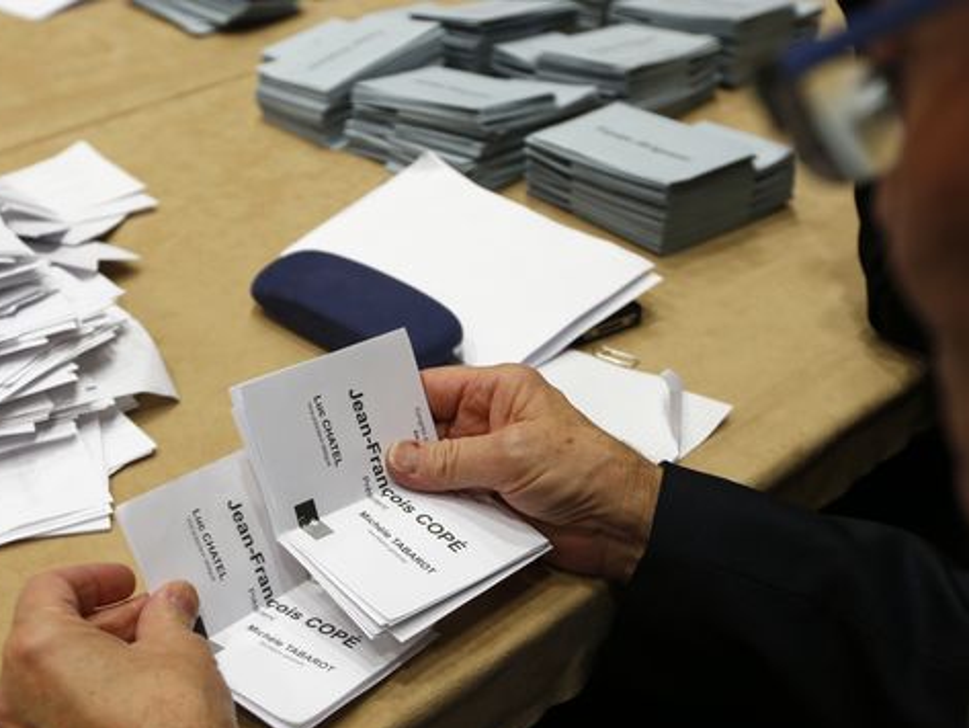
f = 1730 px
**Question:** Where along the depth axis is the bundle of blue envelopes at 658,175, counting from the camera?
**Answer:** 95.0 centimetres.

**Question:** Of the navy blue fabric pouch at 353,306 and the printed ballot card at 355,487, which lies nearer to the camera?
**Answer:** The printed ballot card.

